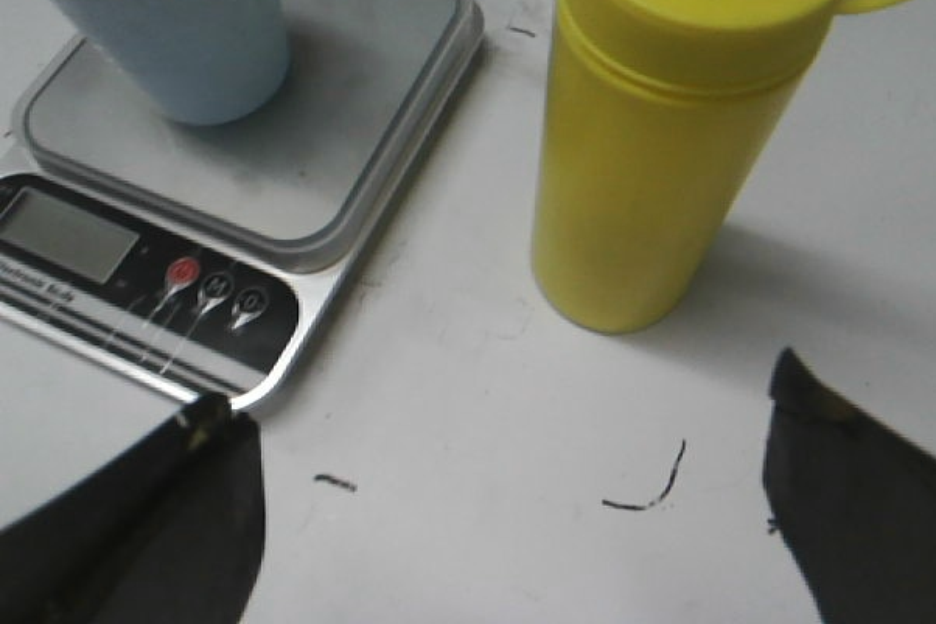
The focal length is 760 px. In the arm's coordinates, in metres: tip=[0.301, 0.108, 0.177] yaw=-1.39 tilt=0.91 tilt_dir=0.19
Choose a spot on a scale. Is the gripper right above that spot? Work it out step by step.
Scale: at (178, 254)
Spot straight below the gripper: (518, 583)
Offset right in the image ≈ -0.122 m
Offset up in the image ≈ 0.109 m
Image right, in the arm's axes = (cos(yaw), sin(yaw)) = (cos(-1.39), sin(-1.39)) = (0.180, -0.984)
Image up, in the arm's axes = (-sin(yaw), cos(yaw)) = (0.984, 0.180)
Move = offset right · image right + offset up · image up = -0.122 · (0.180, -0.984) + 0.109 · (0.984, 0.180) = (0.085, 0.140) m
Target = tip + move = (0.301, 0.108) + (0.085, 0.140) = (0.386, 0.248) m
Distance to move = √(0.085² + 0.140²) = 0.164 m
Lined up (within 0.02 m)? 0.164 ≥ 0.02, so no
